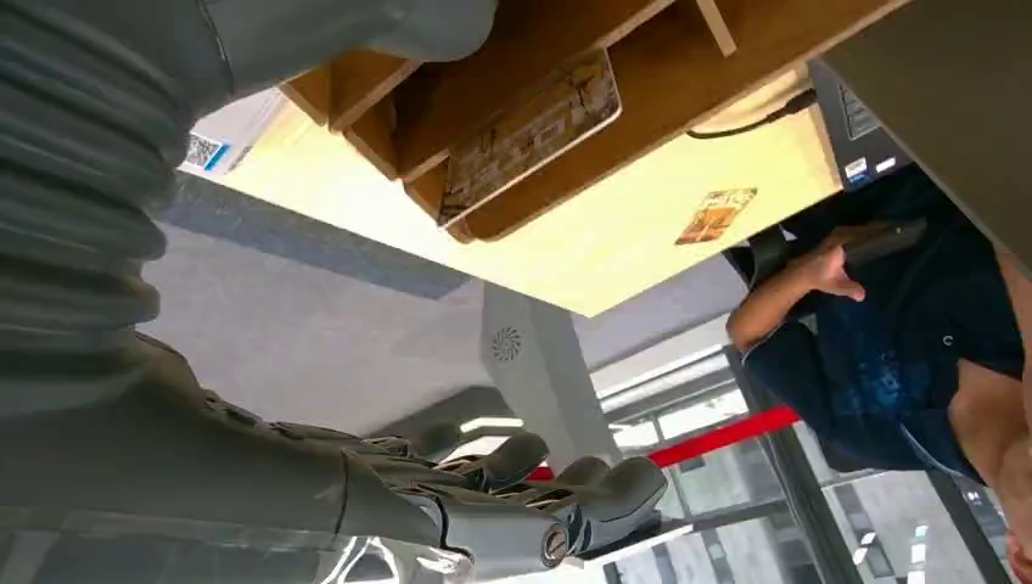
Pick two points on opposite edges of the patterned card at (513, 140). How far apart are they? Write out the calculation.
Real span ≈ 5.5 cm
Edges: (444, 185), (614, 76)
Span in the image = √((614 − 444)² + (185 − 76)²) = 202 px
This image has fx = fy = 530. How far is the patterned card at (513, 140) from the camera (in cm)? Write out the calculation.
Depth = focal length × real span ÷ span in the image = 530 × 5.5 ÷ 202 = 14.4 cm
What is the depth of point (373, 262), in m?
1.75
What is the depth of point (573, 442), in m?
1.21
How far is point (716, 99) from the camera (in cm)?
14.4
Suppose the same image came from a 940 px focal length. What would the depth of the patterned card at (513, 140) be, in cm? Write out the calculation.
Depth = focal length × real span ÷ span in the image = 940 × 5.5 ÷ 202 = 25.6 cm
